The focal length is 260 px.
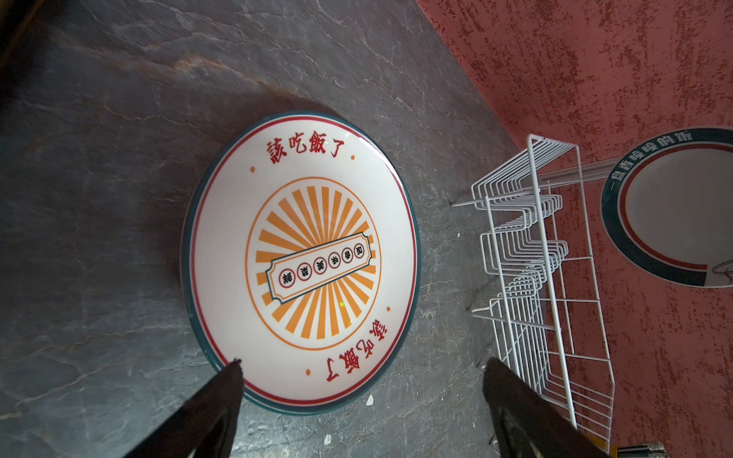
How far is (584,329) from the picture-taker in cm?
64.5

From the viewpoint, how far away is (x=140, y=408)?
5.28 inches

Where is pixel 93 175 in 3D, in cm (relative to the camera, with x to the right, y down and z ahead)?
(-13.8, -2.5, 13.1)

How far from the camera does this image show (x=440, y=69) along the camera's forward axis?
0.394m

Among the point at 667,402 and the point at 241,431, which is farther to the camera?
the point at 667,402

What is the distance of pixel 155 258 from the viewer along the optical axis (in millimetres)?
145

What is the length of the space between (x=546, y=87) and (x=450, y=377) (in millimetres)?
521

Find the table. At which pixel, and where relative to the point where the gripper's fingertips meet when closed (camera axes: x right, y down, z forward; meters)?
(99, 198), offset (-0.134, -0.065, 0.037)

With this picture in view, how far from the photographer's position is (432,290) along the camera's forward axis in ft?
1.063

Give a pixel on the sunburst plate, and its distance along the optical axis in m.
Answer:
(301, 258), 0.196 m

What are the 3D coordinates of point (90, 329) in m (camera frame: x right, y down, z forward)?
(-0.133, 0.046, 0.125)

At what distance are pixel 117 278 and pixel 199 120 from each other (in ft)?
0.321

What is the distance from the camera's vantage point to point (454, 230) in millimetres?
375

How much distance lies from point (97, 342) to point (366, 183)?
20.1 cm

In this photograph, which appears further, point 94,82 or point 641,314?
point 641,314

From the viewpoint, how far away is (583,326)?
2.120 feet

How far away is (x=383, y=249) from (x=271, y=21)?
8.10 inches

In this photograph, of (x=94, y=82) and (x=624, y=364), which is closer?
(x=94, y=82)

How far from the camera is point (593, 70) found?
1.475ft
